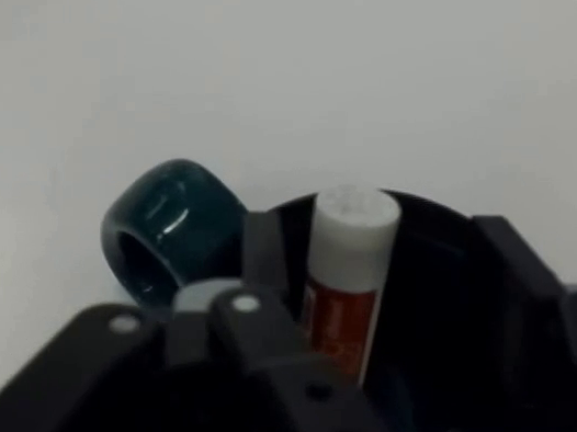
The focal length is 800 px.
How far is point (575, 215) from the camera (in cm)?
30.6
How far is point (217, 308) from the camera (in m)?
0.12
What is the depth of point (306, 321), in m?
0.19
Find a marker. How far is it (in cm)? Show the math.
Pixel: (351, 249)
Edge pixels: (307, 272), (384, 289)
Size in the image = sqrt((384 - 307)^2 + (289 - 272)^2) = 79 px
Real size ≈ 1.7 cm
Distance = focal length * real size / size in the image = 800 * 1.7 / 79 = 17.2 cm
